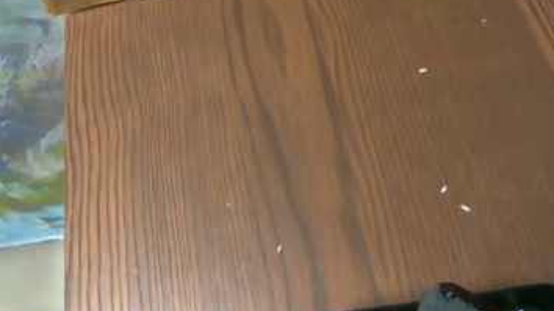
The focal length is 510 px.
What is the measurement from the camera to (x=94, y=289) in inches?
16.64

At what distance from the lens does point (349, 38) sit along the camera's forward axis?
19.78 inches

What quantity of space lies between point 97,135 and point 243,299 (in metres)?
0.21

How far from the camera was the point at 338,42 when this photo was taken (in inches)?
19.75

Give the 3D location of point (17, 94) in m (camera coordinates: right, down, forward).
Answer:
(-0.373, -0.088, 0.685)

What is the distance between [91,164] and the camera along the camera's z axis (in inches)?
18.49

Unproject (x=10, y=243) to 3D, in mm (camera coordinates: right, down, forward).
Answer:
(-682, 226, 1223)

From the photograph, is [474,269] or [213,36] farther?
[213,36]

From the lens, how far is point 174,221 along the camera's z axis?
442mm

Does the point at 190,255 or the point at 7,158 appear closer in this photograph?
the point at 190,255

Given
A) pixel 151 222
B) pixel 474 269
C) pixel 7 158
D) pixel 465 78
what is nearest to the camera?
pixel 474 269

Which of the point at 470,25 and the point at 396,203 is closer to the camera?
the point at 396,203

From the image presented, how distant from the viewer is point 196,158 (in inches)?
18.26

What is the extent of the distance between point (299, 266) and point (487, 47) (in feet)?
0.86

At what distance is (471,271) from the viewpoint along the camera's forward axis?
0.41 metres

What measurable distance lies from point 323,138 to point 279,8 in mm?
153

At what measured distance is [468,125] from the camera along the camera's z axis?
45.9 cm

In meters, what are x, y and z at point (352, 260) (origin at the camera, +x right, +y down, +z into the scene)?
(0.058, 0.083, 0.421)

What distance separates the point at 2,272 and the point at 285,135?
1.09 m

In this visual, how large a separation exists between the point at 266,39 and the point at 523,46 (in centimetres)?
23.1

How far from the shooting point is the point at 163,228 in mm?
440

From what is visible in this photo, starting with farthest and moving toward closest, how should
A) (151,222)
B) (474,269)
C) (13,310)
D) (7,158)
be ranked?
1. (13,310)
2. (7,158)
3. (151,222)
4. (474,269)

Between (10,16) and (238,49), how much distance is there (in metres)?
0.28
